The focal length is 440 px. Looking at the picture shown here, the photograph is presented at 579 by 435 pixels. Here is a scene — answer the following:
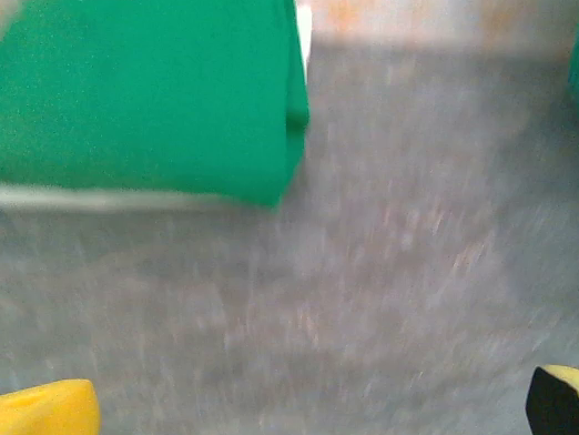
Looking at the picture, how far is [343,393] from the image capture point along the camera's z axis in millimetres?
215

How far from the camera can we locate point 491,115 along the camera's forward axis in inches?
13.56

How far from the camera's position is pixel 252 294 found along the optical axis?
0.253 meters

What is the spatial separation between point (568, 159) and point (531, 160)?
0.089 ft

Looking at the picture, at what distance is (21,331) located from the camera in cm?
24.6

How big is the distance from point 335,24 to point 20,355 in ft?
1.223

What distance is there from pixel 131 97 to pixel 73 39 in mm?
89

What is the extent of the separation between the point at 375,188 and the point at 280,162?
0.091 meters

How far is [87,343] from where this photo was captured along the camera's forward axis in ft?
0.783

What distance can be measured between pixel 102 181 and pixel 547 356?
259mm

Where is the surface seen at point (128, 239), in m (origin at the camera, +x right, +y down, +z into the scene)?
(-0.103, 0.014, 0.282)

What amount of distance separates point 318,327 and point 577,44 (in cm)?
30.4

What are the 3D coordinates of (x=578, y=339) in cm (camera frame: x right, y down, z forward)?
(15.6, 6.6, 22.6)

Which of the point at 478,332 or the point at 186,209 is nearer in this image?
the point at 478,332

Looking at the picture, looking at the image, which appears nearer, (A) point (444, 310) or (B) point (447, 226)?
(A) point (444, 310)

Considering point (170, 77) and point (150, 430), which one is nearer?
point (150, 430)

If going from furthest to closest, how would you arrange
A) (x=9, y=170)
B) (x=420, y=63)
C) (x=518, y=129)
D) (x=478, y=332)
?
(x=420, y=63) → (x=518, y=129) → (x=9, y=170) → (x=478, y=332)

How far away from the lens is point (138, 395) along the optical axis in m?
0.220

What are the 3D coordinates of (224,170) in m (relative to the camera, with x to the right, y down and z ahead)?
(-0.035, -0.025, 0.236)

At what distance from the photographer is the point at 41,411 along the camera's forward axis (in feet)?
0.253

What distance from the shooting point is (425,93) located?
36.6cm

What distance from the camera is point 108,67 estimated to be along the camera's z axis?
11.49 inches

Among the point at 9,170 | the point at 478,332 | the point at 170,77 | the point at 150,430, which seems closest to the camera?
the point at 150,430
